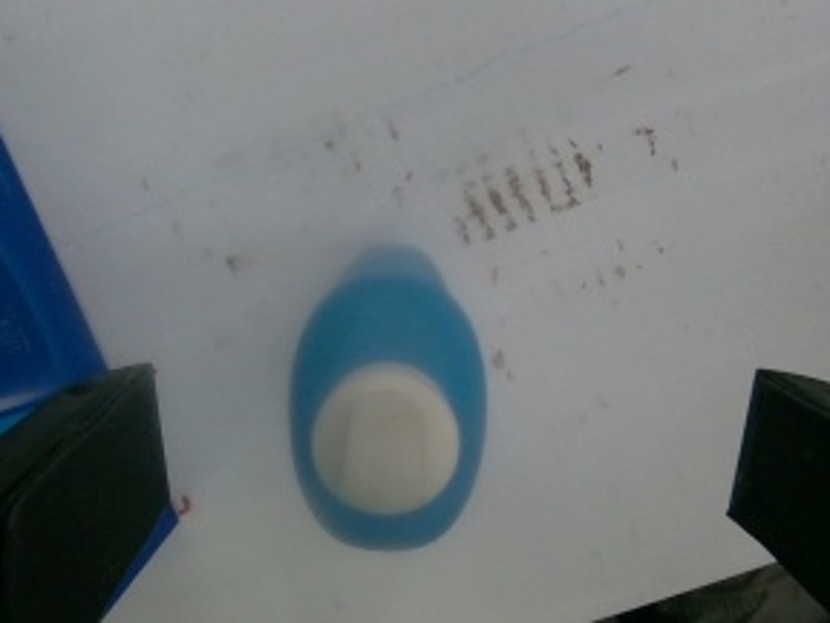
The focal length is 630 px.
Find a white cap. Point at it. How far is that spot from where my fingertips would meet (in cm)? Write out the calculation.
Where the fingertips would meet: at (437, 388), depth ≈ 11.4 cm
White cap: at (390, 419), depth ≈ 13.6 cm
Forward = object depth - fingertip depth = 13.6 - 11.4 = 2.2 cm
Right of the fingertips ≈ -0.8 cm
Down from the fingertips ≈ 0.8 cm
Total distance = √(forward² + right² + down²) = √(2.2² + (-0.8)² + 0.8²) = 2.5 cm
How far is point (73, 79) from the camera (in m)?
0.30
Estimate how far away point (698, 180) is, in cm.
30.6
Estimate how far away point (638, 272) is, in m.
0.32
